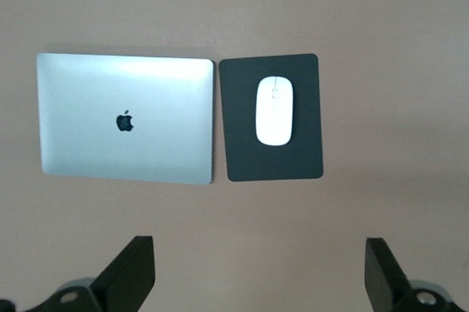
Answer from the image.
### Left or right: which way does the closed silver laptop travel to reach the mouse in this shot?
right

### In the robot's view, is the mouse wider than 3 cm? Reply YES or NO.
YES

